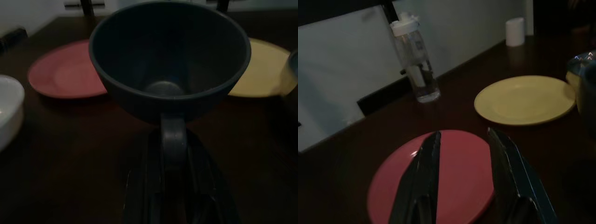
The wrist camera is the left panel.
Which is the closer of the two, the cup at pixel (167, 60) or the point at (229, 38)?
The point at (229, 38).
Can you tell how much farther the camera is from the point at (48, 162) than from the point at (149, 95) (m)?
0.117 m.
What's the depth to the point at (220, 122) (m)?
0.228 m.
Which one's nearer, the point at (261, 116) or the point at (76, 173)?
The point at (76, 173).
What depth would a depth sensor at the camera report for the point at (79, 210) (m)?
0.159 m.
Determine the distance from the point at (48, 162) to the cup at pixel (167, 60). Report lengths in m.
0.160 m.
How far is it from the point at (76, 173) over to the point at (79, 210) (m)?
0.038 m.
